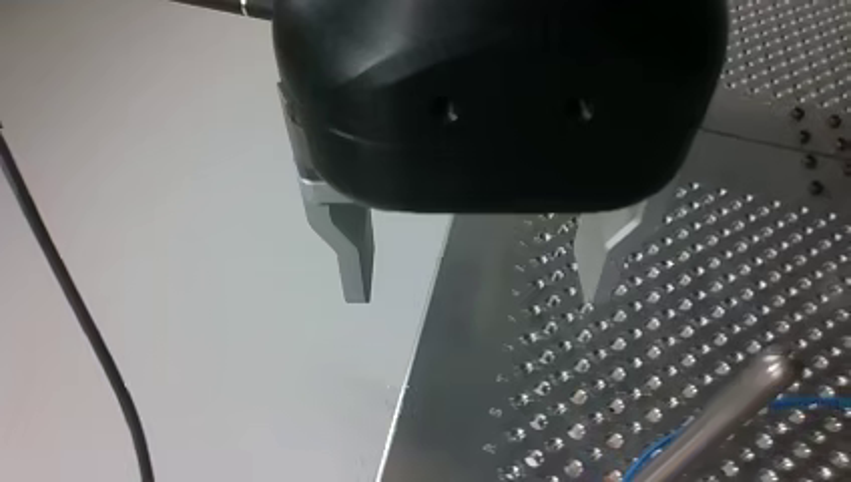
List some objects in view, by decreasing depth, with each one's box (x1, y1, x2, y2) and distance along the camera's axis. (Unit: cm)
blue cable: [622, 396, 851, 482]; 34.5 cm
silver metal rod: [634, 347, 803, 482]; 17.4 cm

